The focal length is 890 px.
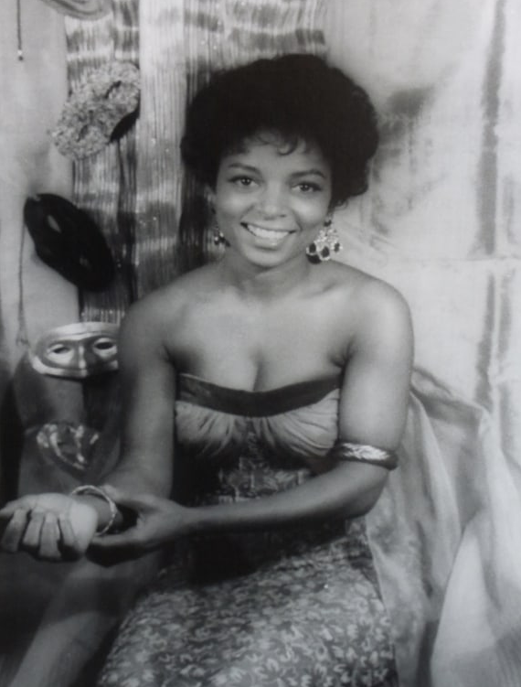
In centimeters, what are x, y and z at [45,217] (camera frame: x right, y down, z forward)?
(-29, -17, 121)

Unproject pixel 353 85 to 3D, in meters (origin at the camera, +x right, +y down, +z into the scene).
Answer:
(0.12, -0.34, 1.16)

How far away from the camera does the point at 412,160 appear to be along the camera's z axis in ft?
3.86

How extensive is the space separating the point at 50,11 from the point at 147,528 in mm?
700

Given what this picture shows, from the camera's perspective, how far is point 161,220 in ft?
3.93

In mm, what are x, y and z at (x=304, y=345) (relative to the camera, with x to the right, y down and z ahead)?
(59, 2, 1181)

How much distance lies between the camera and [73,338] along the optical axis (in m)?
1.23

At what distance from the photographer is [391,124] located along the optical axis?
1170mm

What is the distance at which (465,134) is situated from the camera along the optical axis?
117 cm

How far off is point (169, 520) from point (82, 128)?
1.77 ft

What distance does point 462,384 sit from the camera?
4.03 feet

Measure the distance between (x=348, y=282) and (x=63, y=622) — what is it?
61 centimetres

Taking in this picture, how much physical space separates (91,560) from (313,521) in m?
0.31

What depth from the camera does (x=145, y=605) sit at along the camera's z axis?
1.22 metres

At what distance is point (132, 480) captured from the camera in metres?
1.19

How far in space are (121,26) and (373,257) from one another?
45 cm

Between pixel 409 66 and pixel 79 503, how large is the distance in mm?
713

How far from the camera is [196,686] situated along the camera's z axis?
1.14 meters
